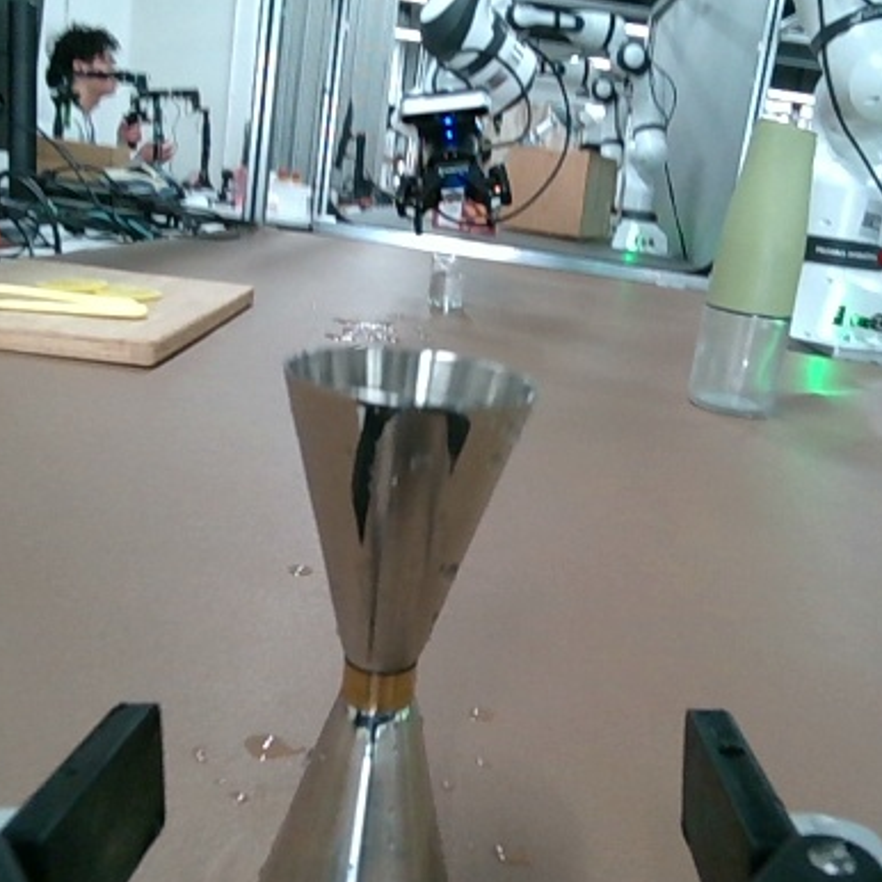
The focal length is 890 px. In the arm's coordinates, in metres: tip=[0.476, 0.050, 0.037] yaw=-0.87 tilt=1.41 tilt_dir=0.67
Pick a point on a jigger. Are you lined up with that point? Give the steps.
Jigger: at (407, 430)
Going straight down, the gripper lands at: (427, 724)
Gap right in the picture ≈ -0.009 m
Gap up in the picture ≈ -0.004 m
Picture right, in the arm's axes = (cos(yaw), sin(yaw)) = (cos(-0.87), sin(-0.87)) = (0.645, -0.764)
Picture up, in the arm's axes = (-sin(yaw), cos(yaw)) = (0.764, 0.645)
Move = gap right × picture right + gap up × picture up = -0.009 × (0.645, -0.764) + (-0.004) × (0.764, 0.645) = (-0.009, 0.004) m
New position = tip + move = (0.476, 0.050) + (-0.009, 0.004) = (0.467, 0.054) m
Length of the move = √((-0.009)² + 0.004²) = 0.010 m
Lined up (within 0.02 m)? 0.010 < 0.02, so yes
